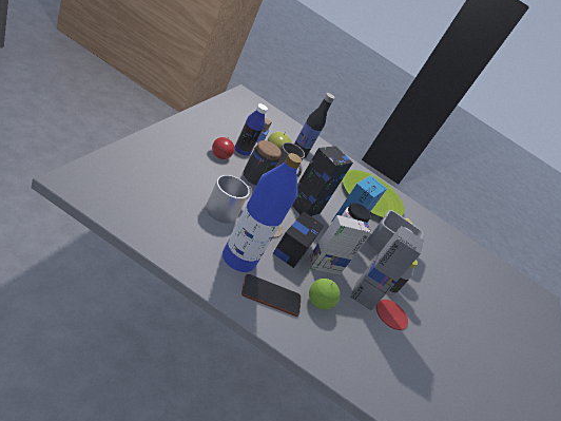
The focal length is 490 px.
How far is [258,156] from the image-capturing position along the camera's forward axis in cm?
137.9

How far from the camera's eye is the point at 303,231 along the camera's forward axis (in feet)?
4.046

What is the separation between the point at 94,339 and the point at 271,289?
0.750 m

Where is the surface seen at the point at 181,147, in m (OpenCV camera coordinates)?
(-0.280, -0.180, 1.420)

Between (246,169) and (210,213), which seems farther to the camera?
(246,169)

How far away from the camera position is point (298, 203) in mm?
1417

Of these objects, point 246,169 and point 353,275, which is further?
point 246,169

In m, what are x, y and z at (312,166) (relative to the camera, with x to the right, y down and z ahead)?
(0.090, -0.122, 1.359)

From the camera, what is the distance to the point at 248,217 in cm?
107.0

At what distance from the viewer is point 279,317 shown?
109.7 centimetres

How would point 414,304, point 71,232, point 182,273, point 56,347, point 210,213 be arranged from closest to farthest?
point 182,273
point 210,213
point 414,304
point 56,347
point 71,232

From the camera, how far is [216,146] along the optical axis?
4.668 feet

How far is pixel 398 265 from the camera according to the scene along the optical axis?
3.784 feet

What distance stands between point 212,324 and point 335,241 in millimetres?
791

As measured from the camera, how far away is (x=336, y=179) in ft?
4.497

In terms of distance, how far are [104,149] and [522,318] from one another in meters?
1.341

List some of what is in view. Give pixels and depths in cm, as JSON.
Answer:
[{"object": "mug", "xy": [227, 204], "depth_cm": 121.4}, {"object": "bottle", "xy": [263, 215], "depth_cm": 104.7}, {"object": "box", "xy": [321, 179], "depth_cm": 134.6}]

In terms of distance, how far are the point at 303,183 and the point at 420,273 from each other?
0.454 m
